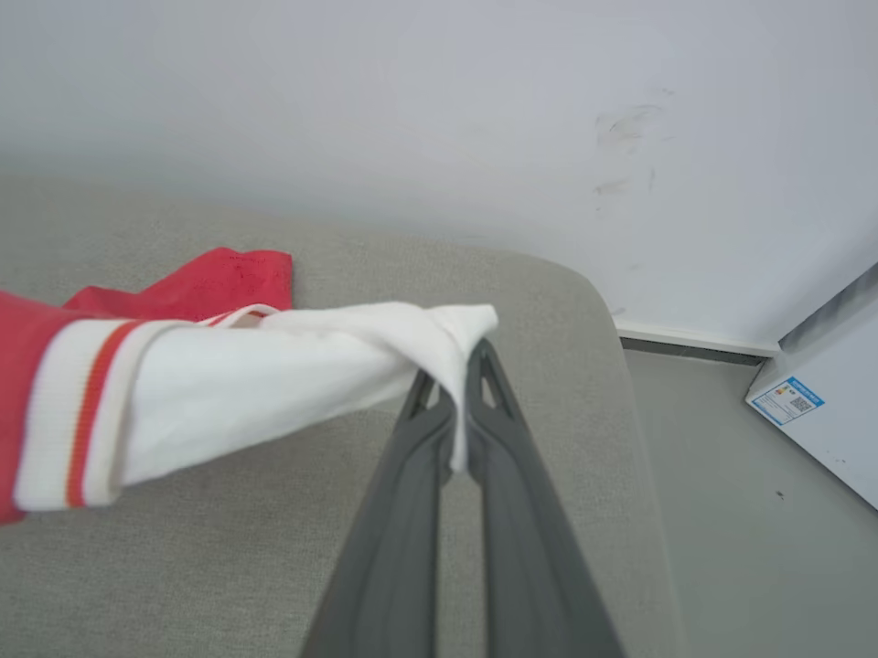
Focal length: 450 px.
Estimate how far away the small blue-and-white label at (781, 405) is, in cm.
84.5
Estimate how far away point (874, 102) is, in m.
0.535
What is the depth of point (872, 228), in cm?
68.7
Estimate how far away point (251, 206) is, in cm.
67.1
